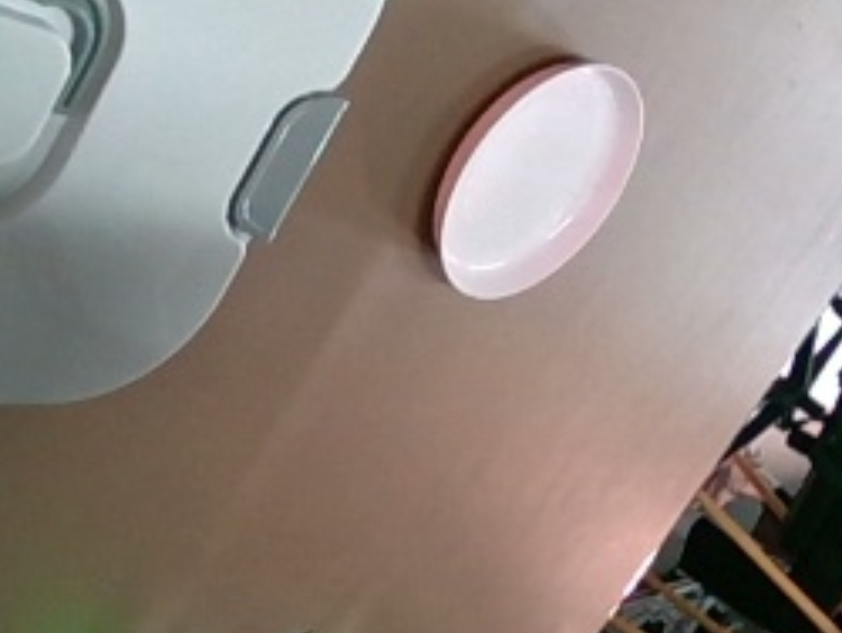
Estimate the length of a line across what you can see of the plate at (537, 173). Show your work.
Actual span: about 18.8 cm
Edges: (449, 281), (623, 72)
Span in the image = sqrt((623 - 449)^2 + (281 - 72)^2) = 272 px
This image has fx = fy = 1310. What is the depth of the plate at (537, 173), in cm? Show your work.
Depth = focal length * actual span / span in the image = 1310 * 18.8 / 272 = 90.5 cm
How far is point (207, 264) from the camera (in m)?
0.506
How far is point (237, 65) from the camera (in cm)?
45.7
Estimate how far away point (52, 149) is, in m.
0.421
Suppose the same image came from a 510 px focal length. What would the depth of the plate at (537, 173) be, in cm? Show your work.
Depth = focal length * actual span / span in the image = 510 * 18.8 / 272 = 35.2 cm
